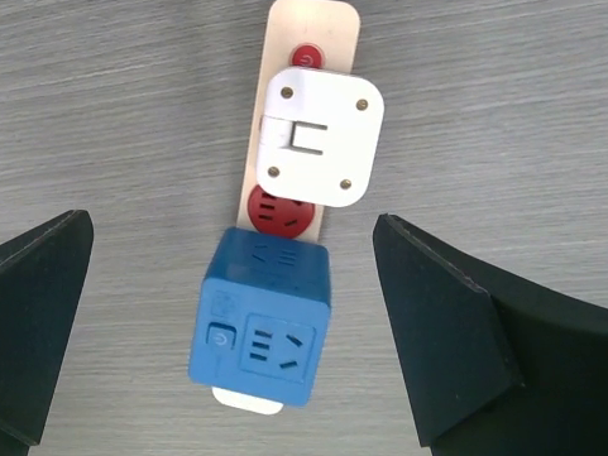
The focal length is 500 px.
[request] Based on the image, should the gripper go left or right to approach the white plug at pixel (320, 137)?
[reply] Right
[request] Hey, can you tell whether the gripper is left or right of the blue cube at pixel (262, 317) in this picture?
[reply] Left
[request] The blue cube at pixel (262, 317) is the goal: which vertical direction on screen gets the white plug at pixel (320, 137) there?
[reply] Down
